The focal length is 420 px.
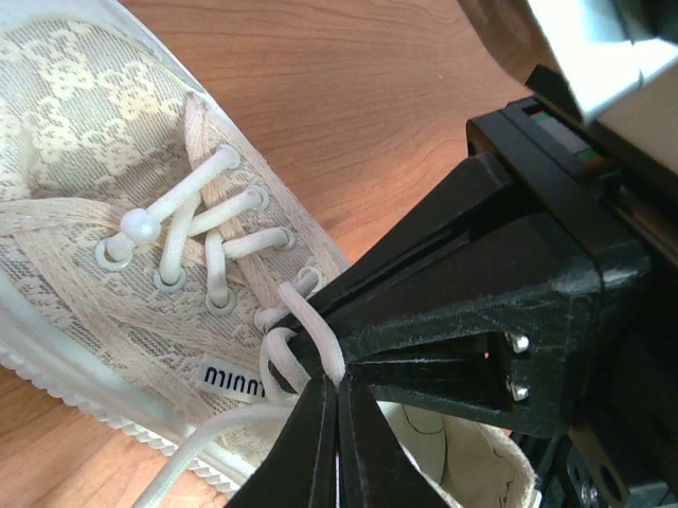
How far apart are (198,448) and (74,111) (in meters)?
0.100

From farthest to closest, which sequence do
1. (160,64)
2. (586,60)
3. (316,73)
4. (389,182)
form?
1. (389,182)
2. (316,73)
3. (160,64)
4. (586,60)

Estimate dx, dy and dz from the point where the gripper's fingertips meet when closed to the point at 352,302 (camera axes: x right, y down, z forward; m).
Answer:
(0.004, -0.023, 0.011)

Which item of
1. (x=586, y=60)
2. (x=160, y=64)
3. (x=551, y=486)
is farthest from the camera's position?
(x=551, y=486)

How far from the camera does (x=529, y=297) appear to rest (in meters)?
0.077

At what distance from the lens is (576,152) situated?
0.097m

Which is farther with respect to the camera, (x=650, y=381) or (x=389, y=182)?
(x=389, y=182)

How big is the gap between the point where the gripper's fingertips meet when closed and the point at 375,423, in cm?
2.6

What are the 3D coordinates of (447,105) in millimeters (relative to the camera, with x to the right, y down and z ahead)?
(88, -118, 322)

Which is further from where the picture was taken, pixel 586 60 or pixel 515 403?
pixel 515 403

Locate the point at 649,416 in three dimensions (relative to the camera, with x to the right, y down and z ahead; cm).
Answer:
(6.4, 3.3, 8.3)

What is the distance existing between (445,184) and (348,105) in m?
0.159

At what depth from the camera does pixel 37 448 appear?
5.00 inches

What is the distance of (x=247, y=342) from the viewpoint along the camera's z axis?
12.3cm

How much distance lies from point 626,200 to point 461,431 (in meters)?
0.112

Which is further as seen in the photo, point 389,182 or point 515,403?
point 389,182

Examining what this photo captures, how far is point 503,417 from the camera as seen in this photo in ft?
0.359

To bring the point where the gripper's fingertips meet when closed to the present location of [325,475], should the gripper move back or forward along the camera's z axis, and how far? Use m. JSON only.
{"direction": "back", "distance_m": 0.035}

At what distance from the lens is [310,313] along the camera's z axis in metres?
0.105

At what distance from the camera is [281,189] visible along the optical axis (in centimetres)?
14.0

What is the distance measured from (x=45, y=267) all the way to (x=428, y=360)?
0.336 feet

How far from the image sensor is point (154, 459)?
0.481 feet

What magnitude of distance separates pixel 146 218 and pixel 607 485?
13.0 cm

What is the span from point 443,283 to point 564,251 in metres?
0.025

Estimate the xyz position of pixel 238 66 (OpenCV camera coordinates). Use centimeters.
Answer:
(-4.8, -9.4, 20.4)

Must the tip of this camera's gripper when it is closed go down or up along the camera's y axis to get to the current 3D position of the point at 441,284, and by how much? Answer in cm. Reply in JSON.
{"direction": "up", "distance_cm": 2.8}

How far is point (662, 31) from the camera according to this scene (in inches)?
2.12
